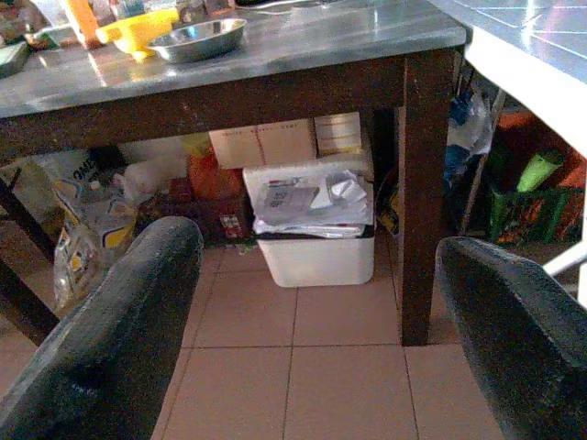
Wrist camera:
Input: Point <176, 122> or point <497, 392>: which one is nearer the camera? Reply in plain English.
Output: Point <497, 392>, I think.
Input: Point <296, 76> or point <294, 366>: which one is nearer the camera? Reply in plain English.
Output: Point <296, 76>, I think.
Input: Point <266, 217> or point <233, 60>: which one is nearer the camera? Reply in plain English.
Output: Point <233, 60>, I think.
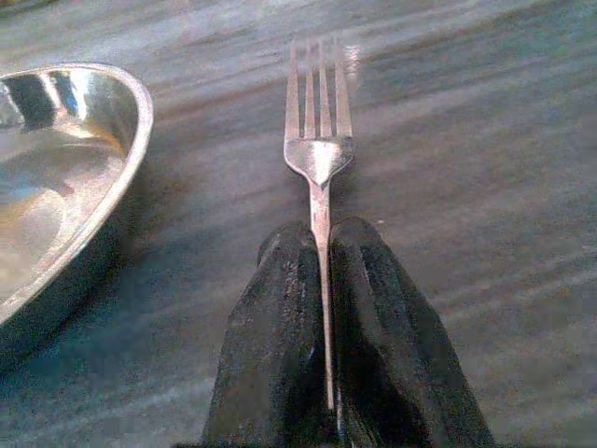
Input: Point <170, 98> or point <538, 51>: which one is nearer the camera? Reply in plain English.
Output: Point <538, 51>, I think.
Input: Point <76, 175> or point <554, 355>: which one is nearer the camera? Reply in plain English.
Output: Point <554, 355>, I think.
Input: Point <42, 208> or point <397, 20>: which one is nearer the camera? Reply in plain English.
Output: Point <42, 208>, I think.
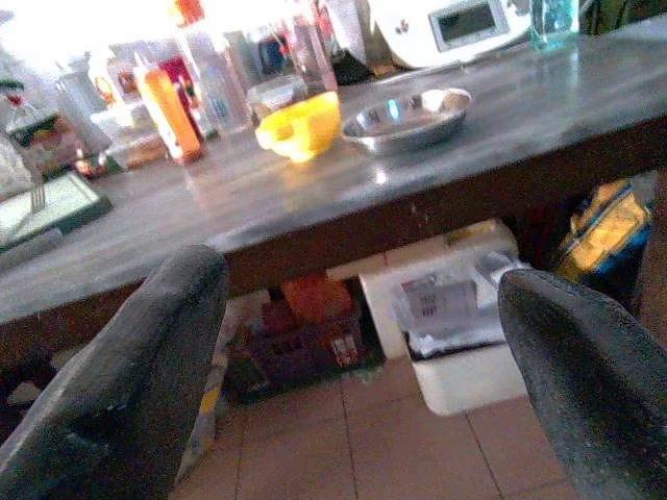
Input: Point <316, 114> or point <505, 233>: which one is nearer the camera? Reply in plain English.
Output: Point <316, 114>, I think.
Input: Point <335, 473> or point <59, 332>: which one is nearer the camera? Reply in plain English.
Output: Point <59, 332>, I think.
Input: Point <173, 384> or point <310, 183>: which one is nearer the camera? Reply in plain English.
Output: Point <173, 384>, I think.
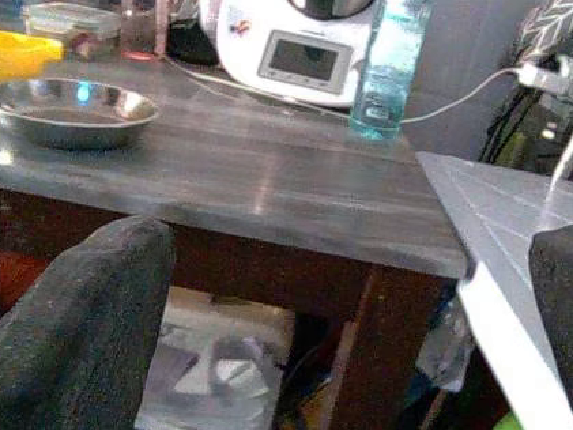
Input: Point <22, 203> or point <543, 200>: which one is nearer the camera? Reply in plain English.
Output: Point <22, 203>, I think.
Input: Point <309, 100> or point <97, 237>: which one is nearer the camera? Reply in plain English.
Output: Point <97, 237>, I think.
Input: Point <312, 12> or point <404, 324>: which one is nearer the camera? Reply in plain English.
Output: Point <404, 324>, I think.
